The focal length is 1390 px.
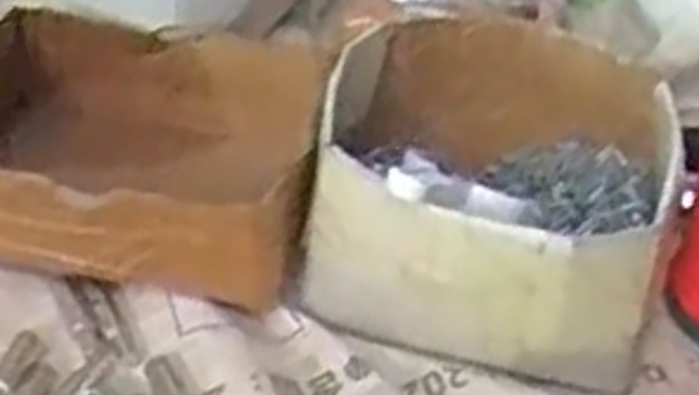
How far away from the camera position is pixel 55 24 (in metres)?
0.674

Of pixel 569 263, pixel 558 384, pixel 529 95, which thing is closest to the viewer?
pixel 569 263

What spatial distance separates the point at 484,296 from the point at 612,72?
0.136 m

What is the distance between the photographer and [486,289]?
559 millimetres

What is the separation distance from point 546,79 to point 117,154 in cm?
21.8

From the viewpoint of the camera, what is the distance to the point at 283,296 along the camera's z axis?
60.1cm

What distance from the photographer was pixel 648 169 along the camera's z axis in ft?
2.085

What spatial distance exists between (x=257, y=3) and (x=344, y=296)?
0.176 meters

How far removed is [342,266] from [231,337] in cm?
5.6

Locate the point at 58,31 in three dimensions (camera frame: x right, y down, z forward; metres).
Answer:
(-0.142, -0.081, 0.676)

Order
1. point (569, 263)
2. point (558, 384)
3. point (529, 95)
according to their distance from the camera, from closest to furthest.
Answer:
point (569, 263) < point (558, 384) < point (529, 95)

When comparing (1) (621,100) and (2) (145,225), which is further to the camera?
(1) (621,100)

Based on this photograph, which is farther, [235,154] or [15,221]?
[235,154]

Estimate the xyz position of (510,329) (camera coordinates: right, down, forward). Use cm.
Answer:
(6.7, 5.5, 57.3)

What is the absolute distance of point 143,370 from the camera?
571 mm

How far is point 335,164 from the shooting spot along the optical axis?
560mm

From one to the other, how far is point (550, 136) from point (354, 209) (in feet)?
0.454

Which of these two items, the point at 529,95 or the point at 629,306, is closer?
the point at 629,306

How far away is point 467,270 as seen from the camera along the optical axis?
556mm

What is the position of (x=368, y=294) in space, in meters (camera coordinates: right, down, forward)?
(0.008, 0.041, 0.587)

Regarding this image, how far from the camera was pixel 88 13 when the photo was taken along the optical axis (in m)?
0.672

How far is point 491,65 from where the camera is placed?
660 millimetres

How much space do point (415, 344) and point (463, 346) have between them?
21 mm
